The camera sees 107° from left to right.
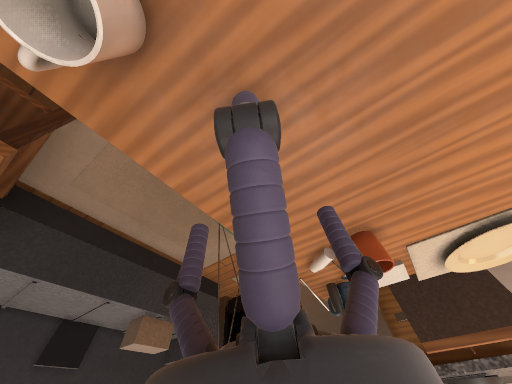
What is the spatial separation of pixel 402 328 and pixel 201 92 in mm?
2056

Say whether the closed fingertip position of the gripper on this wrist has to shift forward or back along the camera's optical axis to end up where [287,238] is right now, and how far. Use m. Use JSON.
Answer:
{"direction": "back", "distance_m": 0.091}

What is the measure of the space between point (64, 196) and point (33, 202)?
0.140 metres

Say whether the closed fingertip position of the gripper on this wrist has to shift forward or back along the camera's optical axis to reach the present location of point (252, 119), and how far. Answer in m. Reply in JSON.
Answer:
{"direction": "back", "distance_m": 0.088}

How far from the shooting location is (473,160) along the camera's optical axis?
0.364 meters

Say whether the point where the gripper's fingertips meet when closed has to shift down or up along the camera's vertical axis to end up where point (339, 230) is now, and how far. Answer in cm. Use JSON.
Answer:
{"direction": "down", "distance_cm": 2.6}

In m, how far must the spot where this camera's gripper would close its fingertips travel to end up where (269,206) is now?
0.092

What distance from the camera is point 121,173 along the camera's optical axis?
3.828 ft

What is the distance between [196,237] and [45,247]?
1580 millimetres

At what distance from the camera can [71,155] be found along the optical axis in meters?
1.080

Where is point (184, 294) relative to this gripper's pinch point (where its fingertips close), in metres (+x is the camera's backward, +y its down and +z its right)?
(0.022, 0.061, -0.044)

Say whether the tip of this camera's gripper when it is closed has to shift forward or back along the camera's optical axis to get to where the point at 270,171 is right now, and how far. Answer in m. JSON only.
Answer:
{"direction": "back", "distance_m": 0.090}

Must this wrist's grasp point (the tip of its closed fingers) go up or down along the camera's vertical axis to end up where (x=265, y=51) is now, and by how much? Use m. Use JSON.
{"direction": "up", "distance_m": 0.177}

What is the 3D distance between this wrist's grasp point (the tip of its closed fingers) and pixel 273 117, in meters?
0.089

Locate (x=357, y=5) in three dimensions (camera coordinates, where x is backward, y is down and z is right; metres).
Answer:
(-0.216, -0.213, 0.116)

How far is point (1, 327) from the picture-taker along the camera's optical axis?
116.9 centimetres

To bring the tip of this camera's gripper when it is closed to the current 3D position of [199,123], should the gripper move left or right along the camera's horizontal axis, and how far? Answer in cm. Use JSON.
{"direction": "left", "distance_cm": 8.9}

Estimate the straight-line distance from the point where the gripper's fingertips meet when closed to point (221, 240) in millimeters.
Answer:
1605

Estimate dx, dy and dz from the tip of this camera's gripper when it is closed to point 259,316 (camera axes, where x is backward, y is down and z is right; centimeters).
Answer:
(9.5, 2.5, -0.1)

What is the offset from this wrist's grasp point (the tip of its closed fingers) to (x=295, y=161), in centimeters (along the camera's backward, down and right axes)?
(-21.1, -5.5, 7.0)
